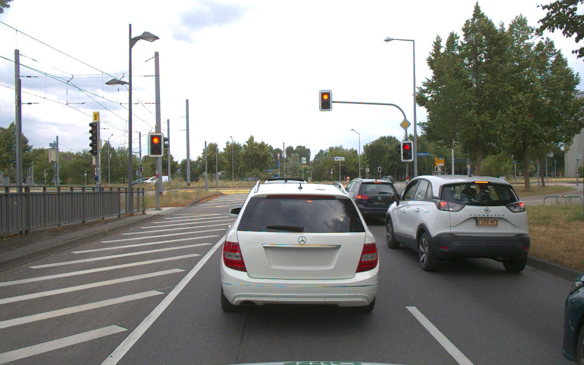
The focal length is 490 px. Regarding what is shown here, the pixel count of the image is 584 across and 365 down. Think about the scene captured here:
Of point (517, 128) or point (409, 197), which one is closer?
point (409, 197)

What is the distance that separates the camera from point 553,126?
129 feet

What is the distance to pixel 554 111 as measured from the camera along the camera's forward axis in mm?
37185

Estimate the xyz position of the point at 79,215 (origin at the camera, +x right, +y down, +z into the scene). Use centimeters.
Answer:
(-553, 87, 1248)

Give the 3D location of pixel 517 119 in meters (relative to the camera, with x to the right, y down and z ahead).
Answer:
(15.64, -4.03, 34.78)

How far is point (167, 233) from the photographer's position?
1322cm

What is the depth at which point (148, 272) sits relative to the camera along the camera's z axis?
311 inches

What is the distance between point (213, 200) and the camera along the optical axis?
27.9 m

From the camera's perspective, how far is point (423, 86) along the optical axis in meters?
34.8

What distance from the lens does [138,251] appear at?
32.8ft

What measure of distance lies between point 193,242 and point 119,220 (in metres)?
4.78

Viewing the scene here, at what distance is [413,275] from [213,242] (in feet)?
16.8

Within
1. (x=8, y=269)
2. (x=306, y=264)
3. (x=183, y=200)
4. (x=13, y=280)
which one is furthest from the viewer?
(x=183, y=200)

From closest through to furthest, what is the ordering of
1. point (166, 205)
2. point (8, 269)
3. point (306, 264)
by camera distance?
point (306, 264) < point (8, 269) < point (166, 205)

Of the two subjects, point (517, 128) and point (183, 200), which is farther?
point (517, 128)

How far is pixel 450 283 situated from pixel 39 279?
609 centimetres

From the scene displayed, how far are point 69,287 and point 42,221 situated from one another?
4.48 meters

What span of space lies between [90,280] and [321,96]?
18854mm

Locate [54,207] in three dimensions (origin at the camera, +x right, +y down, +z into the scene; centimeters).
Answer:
(-551, 61, 1117)

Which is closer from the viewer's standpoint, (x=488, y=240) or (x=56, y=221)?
(x=488, y=240)

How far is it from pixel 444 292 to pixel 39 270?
6.41m

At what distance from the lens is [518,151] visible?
133ft

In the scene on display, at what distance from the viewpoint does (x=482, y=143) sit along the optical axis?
1347 inches
